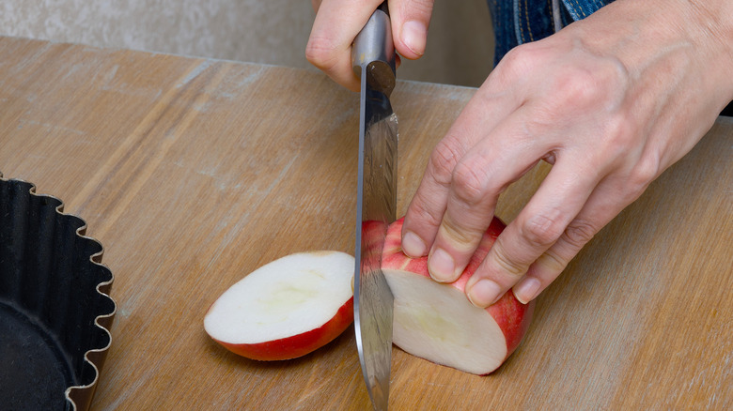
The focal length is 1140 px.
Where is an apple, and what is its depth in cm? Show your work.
Location: (451, 312)
Opposite edges: (382, 257), (509, 353)
Span in pixels = sqrt((509 - 382)**2 + (353 - 257)**2) = 159 px
Actual span ~ 6.3 cm
Distance from the camera = focal length * actual span / span in pixels = 1140 * 6.3 / 159 = 45.2 cm
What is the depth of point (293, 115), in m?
0.575
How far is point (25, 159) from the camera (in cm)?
55.9
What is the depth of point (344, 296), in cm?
45.6
